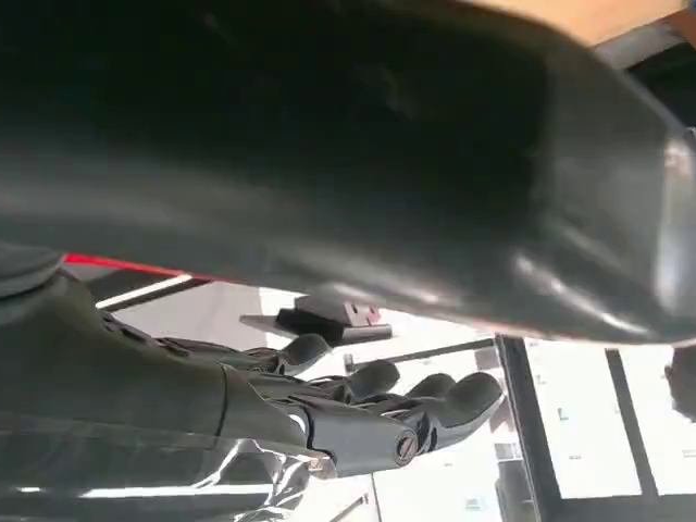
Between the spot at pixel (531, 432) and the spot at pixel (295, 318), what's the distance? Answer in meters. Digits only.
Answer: 2.57
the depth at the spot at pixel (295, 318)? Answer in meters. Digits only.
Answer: 1.29
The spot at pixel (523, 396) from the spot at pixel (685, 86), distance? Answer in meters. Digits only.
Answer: 2.81
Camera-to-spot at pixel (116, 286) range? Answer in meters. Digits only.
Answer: 3.64
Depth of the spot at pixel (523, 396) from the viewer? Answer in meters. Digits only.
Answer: 3.22
